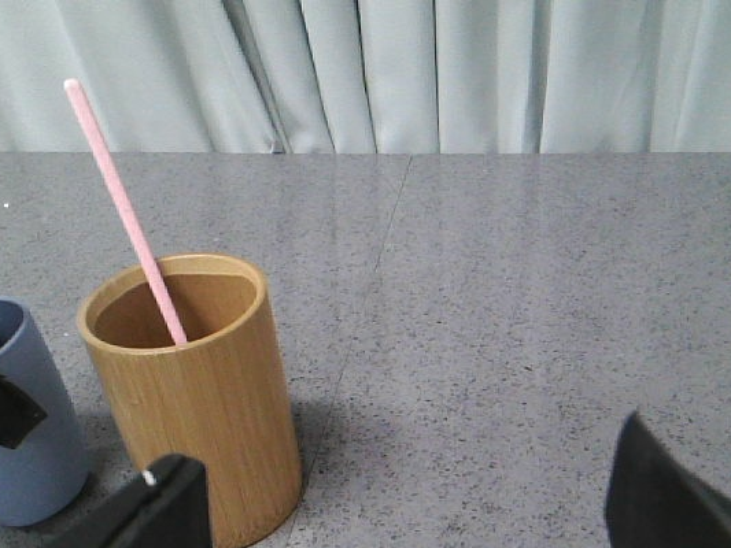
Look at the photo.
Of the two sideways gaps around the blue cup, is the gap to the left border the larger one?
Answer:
no
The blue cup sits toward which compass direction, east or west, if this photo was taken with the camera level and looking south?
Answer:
east
